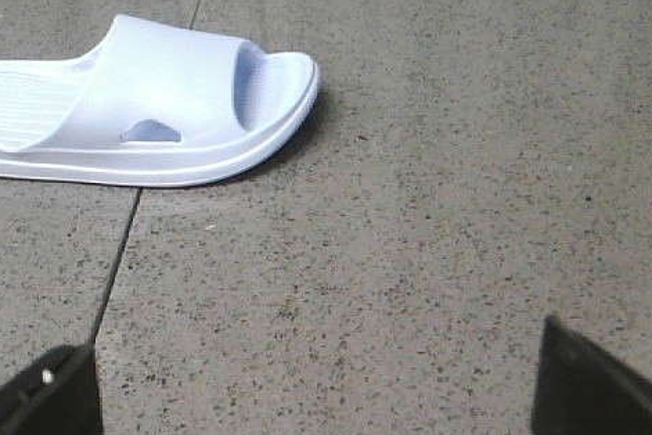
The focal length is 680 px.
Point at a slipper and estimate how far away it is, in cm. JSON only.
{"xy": [165, 107], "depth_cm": 36.3}
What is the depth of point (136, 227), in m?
0.35
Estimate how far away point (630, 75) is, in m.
0.43
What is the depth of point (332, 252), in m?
0.33
